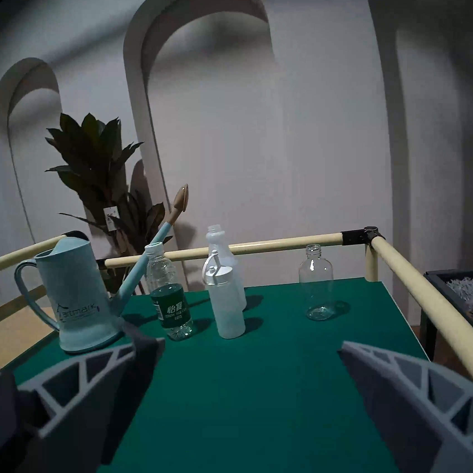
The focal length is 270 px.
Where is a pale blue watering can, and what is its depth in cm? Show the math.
Position in the image: (86, 322)
Edges: (14, 278), (124, 308)
Size in the image = √((124 − 14)² + (308 − 278)²) = 114 px
True size ≈ 23.1 cm
Depth = focal length × true size ÷ size in the image = 270 × 23.1 ÷ 114 = 54.7 cm
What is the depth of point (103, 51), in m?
1.300
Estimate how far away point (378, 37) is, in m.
1.254
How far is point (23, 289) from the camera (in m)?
0.494
